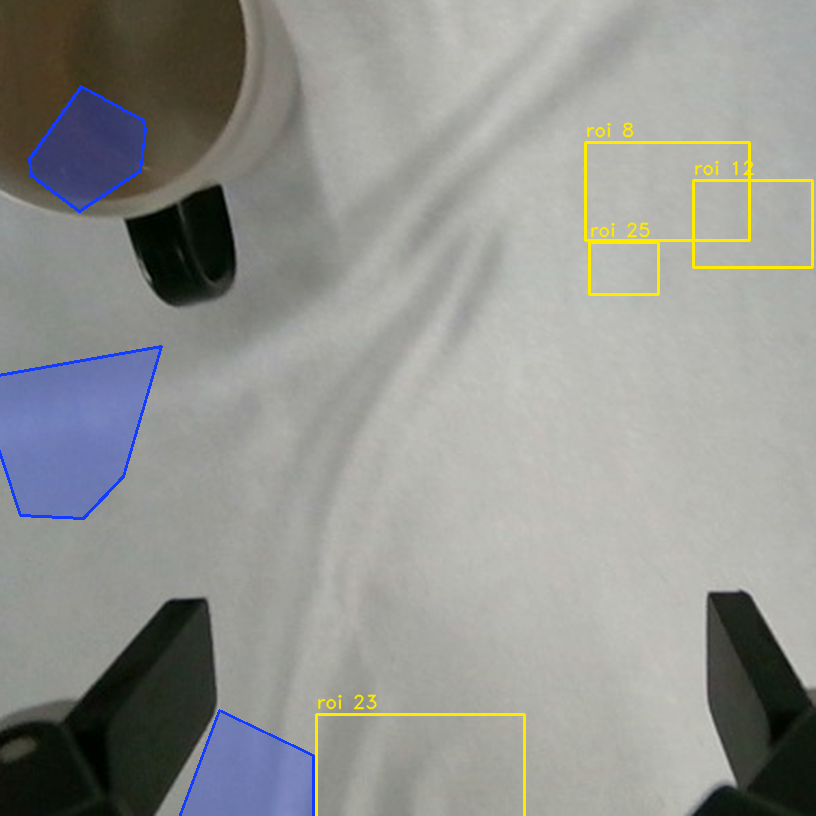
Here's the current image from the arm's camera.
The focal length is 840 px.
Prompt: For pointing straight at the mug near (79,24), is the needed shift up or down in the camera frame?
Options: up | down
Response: up

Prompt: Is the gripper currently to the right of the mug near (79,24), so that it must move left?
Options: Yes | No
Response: Yes

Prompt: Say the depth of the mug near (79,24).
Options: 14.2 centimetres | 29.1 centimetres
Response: 29.1 centimetres

